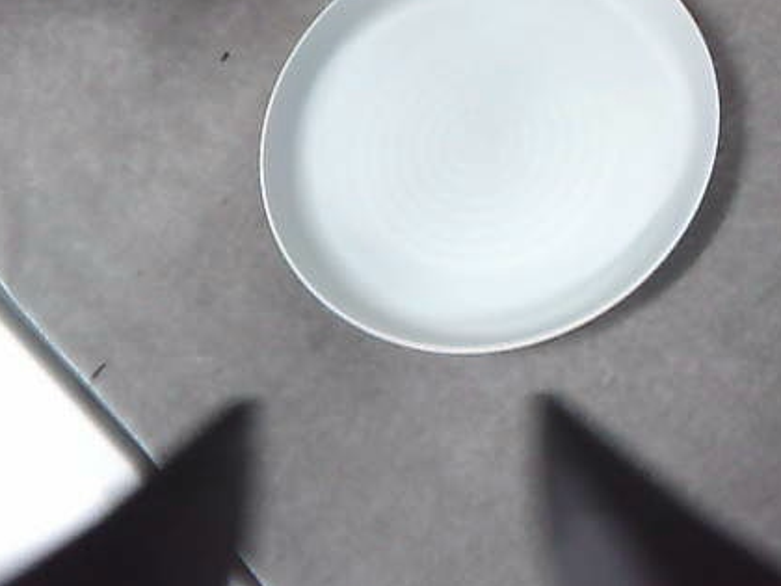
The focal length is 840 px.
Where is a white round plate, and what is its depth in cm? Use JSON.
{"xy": [489, 140], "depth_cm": 34.8}
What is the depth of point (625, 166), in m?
0.326
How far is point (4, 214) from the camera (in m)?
0.417
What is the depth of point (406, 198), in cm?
35.0
